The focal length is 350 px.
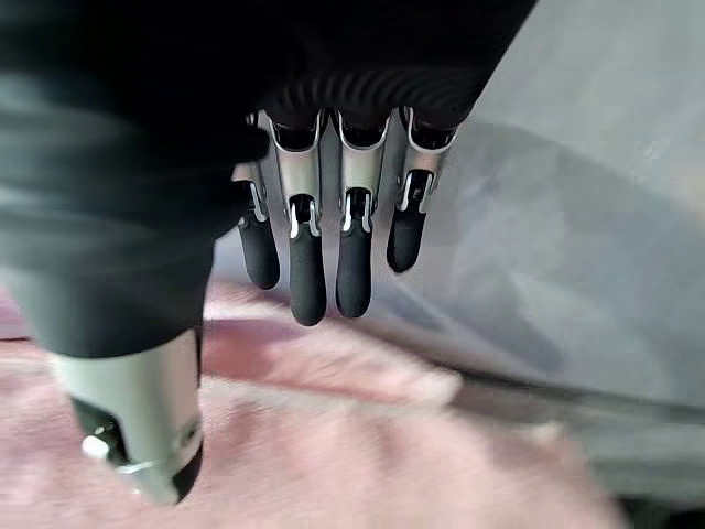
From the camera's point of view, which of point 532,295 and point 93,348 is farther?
point 532,295

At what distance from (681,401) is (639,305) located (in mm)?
156

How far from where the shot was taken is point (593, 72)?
0.129m

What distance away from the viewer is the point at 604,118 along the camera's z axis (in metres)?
0.140

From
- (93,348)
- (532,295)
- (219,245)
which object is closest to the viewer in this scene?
(93,348)

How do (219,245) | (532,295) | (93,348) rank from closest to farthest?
(93,348) → (219,245) → (532,295)

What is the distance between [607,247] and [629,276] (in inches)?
1.19

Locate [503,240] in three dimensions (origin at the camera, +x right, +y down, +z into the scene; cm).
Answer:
(9.0, -2.2, 18.5)

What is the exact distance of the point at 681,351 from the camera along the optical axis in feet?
0.803

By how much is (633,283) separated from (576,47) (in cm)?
14.5

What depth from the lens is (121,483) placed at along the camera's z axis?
15.7cm

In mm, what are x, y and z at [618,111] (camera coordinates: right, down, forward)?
(113, -68, 138)

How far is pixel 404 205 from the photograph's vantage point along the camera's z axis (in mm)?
138

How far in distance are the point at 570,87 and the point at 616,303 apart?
5.73 inches

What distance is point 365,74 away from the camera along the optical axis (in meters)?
0.075

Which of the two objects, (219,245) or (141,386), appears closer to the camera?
(141,386)

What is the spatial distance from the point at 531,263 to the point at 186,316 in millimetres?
189

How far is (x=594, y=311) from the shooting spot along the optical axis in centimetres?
22.1

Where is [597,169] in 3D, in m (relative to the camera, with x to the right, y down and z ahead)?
(0.117, -0.050, 0.155)

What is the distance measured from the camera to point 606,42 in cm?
12.2

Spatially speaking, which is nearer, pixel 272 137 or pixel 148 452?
pixel 148 452

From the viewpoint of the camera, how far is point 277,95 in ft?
0.228

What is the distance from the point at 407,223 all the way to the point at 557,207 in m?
0.086
